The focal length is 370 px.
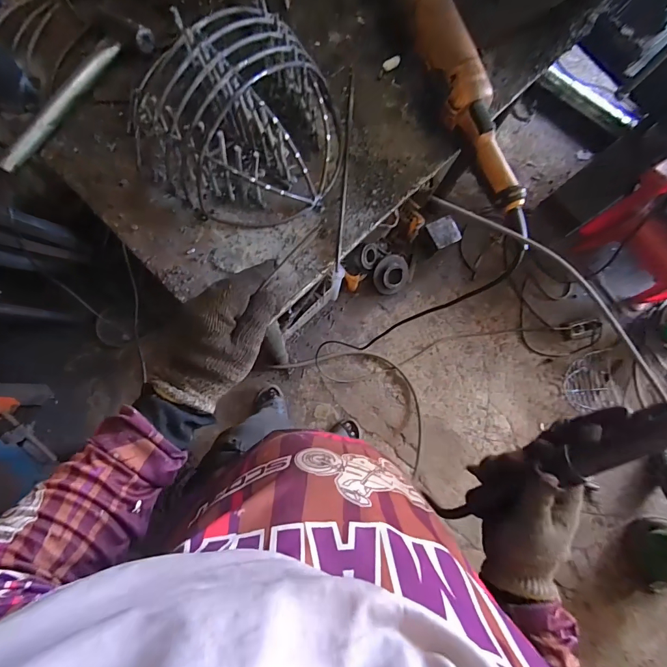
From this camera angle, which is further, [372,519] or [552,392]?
[552,392]

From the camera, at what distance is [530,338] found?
1401 mm

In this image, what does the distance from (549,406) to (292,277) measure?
1268 millimetres

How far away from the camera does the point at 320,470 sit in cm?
31.0

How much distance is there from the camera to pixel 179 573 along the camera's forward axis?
0.613 feet

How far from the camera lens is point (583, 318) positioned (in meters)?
1.41

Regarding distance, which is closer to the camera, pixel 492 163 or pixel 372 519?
pixel 372 519

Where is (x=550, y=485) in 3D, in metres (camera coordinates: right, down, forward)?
(0.200, 0.140, 0.349)

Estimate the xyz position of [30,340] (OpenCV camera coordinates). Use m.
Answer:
(-0.948, 0.021, 1.125)

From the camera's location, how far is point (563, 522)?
0.36 meters

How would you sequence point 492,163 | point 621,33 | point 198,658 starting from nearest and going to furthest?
point 198,658 < point 492,163 < point 621,33

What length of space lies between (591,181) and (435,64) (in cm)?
120.5

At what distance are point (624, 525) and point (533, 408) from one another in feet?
1.68

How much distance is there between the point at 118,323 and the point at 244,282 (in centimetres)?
123.8

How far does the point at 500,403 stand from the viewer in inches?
53.93

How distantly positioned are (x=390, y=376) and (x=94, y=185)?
1.07 meters

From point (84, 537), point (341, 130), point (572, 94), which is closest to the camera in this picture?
point (84, 537)

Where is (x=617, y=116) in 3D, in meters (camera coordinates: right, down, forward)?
(1.018, -0.781, 1.401)

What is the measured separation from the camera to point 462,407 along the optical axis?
53.21 inches

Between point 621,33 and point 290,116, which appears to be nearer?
point 290,116

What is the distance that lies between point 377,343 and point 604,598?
114.8 cm

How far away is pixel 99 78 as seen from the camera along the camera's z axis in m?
0.47

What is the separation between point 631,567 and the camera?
1.26 m
